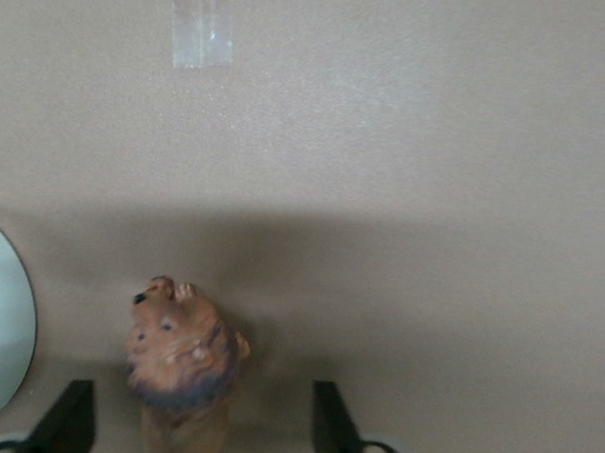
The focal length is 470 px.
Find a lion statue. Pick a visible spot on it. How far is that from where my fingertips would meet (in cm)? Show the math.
Where the fingertips would meet: at (203, 399), depth ≈ 16.4 cm
Lion statue: at (184, 376), depth ≈ 12.3 cm
Ahead = object depth - fingertip depth = 12.3 - 16.4 = -4.1 cm
Right of the fingertips ≈ -0.2 cm
Down from the fingertips ≈ -2.2 cm
Distance = √(ahead² + right² + down²) = √((-4.1)² + (-0.2)² + (-2.2)²) = 4.7 cm
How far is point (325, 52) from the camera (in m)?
0.180
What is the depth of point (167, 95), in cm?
18.7
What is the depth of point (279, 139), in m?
0.186
